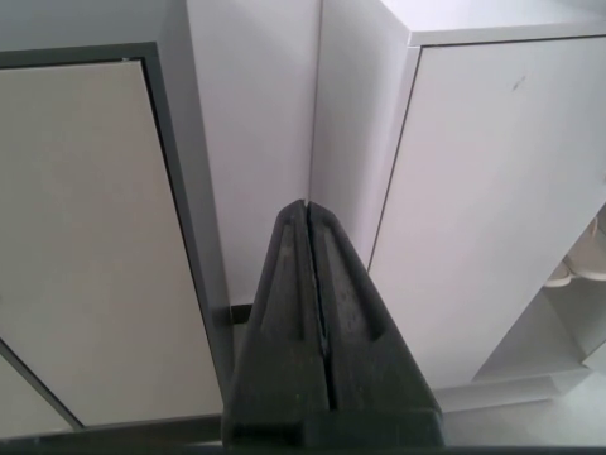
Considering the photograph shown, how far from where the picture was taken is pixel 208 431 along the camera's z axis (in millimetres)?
766

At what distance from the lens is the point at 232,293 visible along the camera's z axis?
92.0cm

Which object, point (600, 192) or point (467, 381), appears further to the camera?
point (467, 381)

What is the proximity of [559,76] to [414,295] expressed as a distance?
0.287m

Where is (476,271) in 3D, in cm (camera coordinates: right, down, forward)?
(20.9, 5.3, 51.2)

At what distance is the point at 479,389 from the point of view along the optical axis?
2.886ft

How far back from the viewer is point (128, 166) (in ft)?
1.099

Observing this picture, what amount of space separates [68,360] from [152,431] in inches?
11.24

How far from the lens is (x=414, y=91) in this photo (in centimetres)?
32.5

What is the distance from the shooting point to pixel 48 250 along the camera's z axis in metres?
0.384

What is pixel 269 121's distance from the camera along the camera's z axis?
63.6 cm

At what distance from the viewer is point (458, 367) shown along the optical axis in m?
0.716

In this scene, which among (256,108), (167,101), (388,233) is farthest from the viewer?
(256,108)

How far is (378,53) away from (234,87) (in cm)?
29.6

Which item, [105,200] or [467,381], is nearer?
[105,200]

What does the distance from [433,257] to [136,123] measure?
1.124 ft

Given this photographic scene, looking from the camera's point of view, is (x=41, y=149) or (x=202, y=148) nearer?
(x=41, y=149)

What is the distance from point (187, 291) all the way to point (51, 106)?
9.59 inches

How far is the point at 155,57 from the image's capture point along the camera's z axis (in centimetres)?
28.1

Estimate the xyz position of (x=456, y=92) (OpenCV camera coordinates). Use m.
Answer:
(0.119, -0.105, 0.332)

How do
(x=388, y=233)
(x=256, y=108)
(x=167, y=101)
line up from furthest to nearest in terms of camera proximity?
(x=256, y=108)
(x=388, y=233)
(x=167, y=101)

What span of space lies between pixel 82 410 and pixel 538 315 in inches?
34.55

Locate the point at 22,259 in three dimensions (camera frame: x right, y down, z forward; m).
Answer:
(-0.279, 0.032, 0.386)
